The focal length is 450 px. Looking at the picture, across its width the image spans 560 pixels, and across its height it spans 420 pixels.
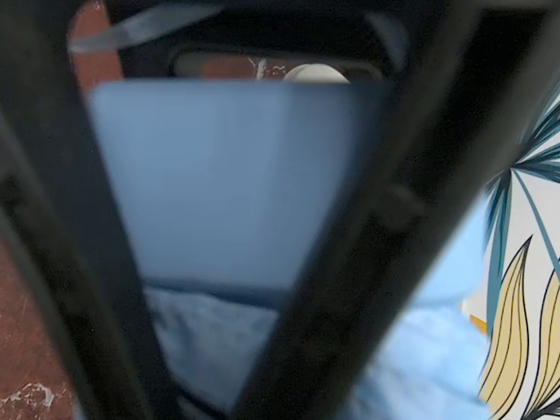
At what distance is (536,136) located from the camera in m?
0.629

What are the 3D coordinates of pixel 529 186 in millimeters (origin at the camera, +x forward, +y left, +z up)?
(619, -330, 30)

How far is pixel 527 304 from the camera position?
0.589m

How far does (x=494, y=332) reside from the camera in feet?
1.997

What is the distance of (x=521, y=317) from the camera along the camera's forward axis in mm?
588

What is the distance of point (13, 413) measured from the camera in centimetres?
28.0

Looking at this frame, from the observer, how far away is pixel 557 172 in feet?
1.965

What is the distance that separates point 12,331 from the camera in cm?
28.2

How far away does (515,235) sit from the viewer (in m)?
0.618

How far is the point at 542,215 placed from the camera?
0.600m
